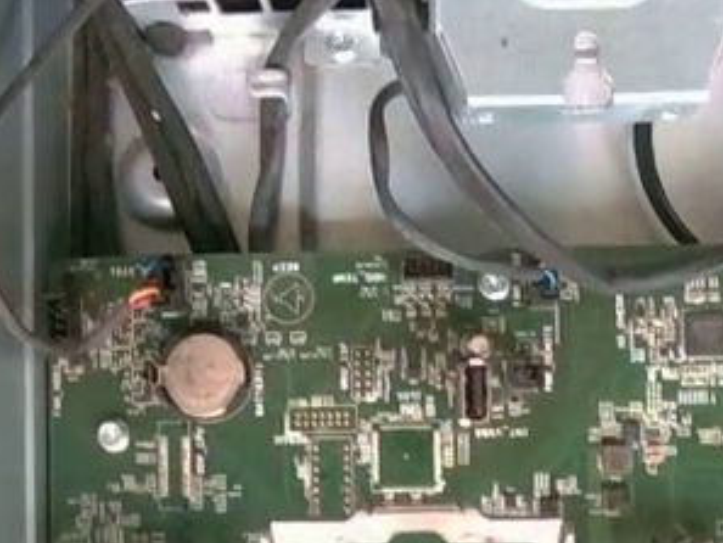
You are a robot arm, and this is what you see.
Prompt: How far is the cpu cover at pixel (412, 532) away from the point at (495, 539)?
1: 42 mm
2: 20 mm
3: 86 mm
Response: 2

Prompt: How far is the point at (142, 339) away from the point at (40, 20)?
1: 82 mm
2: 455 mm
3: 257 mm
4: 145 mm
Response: 1

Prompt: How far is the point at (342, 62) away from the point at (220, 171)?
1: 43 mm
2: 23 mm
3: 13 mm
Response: 1

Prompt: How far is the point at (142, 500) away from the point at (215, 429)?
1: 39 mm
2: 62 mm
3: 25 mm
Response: 3

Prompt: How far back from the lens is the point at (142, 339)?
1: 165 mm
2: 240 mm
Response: 2

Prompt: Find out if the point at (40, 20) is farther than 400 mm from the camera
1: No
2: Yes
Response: 1

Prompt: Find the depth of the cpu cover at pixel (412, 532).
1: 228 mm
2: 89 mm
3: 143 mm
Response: 1

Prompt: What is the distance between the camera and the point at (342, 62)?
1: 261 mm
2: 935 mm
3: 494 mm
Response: 1

